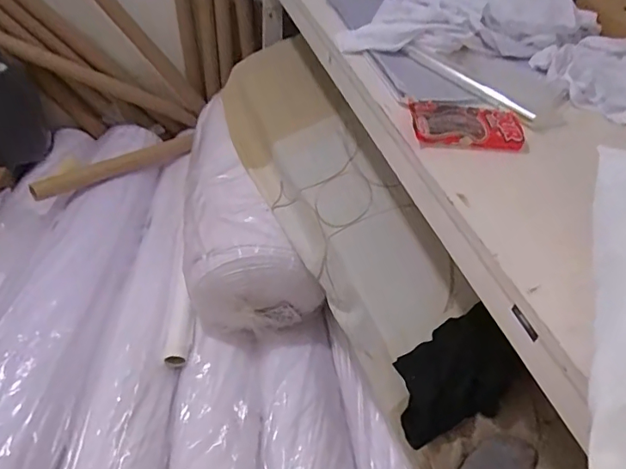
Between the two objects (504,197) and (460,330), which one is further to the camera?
(460,330)

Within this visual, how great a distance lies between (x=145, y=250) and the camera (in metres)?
1.645

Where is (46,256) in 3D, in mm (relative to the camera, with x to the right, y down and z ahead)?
(-792, 65, 1467)

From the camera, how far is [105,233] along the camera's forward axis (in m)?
1.515

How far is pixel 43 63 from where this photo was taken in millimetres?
2386

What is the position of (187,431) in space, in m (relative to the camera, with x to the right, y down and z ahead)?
(-0.300, 0.470, 1.173)

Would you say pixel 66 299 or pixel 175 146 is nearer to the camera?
pixel 66 299

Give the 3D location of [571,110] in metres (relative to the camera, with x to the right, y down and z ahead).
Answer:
(0.469, -0.226, 0.894)

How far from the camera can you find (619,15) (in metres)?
1.067

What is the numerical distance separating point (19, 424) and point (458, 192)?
43.36 inches

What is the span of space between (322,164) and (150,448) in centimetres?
84.6

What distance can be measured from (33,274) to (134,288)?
0.304 m

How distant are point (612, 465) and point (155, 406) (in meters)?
1.058

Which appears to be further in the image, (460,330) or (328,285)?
(328,285)

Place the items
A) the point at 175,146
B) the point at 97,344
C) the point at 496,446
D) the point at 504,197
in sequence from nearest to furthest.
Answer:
the point at 504,197 → the point at 496,446 → the point at 97,344 → the point at 175,146

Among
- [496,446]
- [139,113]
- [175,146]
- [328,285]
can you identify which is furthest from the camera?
[139,113]

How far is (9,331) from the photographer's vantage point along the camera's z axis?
131.9 cm

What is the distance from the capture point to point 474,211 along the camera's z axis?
0.684 m

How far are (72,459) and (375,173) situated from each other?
0.936 m

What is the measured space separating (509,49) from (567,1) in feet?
0.657

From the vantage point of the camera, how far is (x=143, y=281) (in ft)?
4.881

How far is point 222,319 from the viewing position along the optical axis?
1.299 m

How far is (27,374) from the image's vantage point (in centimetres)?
120.7
